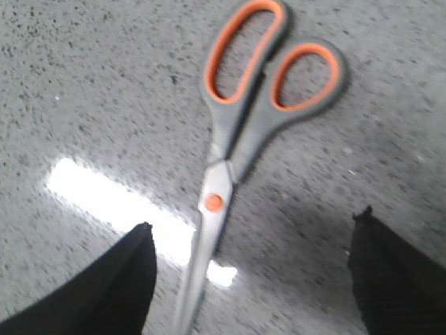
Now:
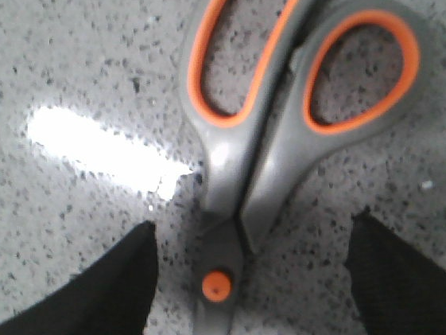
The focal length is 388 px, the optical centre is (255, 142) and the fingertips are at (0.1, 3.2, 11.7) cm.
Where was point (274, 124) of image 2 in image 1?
[253, 104]
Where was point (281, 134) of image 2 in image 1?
[257, 110]
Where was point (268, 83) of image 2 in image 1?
[251, 80]
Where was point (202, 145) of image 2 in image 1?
[210, 116]
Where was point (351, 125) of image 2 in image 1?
[300, 107]
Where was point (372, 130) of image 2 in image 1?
[312, 110]
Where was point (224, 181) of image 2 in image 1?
[221, 136]
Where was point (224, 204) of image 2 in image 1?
[220, 151]
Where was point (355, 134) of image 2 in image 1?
[302, 113]
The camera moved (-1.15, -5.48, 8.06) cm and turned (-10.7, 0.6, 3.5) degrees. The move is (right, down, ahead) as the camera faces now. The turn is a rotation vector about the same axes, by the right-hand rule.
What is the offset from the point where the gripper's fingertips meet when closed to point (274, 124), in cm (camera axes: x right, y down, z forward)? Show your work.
Same point in image 1: (253, 104)
Lens distortion: small
Without the rotation = (253, 104) rotated by (10.7, -0.6, -3.5) degrees = (244, 29)
Shift in y = 29 - 124 = -95 px
Pixels from centre = 29 - 142 = -113 px
Depth = (focal length * move down - pixels from centre * move ahead) / shift = (388 * (-5.48) - (-113) * 8.06) / (-95) = (-2126.24 - (-910.78)) / (-95) = -1215.46 / (-95) = 12.8 cm
Right of the camera = (x - centre x) * depth / focal length = (274 - 255) * 12.8 / 388 = 0.6 cm
Down from the camera = (y - centre y) * depth / focal length = (124 - 142) * 12.8 / 388 = -0.6 cm
Offset = (right, down, depth) - fingertips = (0.6, -0.6, 12.8) - (0.1, 3.2, 11.7) = (0.5, -3.8, 1.1) cm
Is that point where the fingertips would close? no
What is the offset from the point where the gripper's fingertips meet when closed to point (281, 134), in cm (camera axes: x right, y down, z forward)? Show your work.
Same point in image 1: (257, 110)
Lens distortion: small
Without the rotation = (257, 110) rotated by (10.7, -0.6, -3.5) degrees = (249, 35)
Shift in y = 35 - 134 = -99 px
Pixels from centre = 35 - 142 = -107 px
Depth = (focal length * move down - pixels from centre * move ahead) / shift = (388 * (-5.48) - (-107) * 8.06) / (-99) = (-2126.24 - (-862.42)) / (-99) = -1263.82 / (-99) = 12.8 cm
Right of the camera = (x - centre x) * depth / focal length = (281 - 255) * 12.8 / 388 = 0.9 cm
Down from the camera = (y - centre y) * depth / focal length = (134 - 142) * 12.8 / 388 = -0.3 cm
Offset = (right, down, depth) - fingertips = (0.9, -0.3, 12.8) - (0.1, 3.2, 11.7) = (0.8, -3.5, 1.1) cm
Is that point where the fingertips would close? no
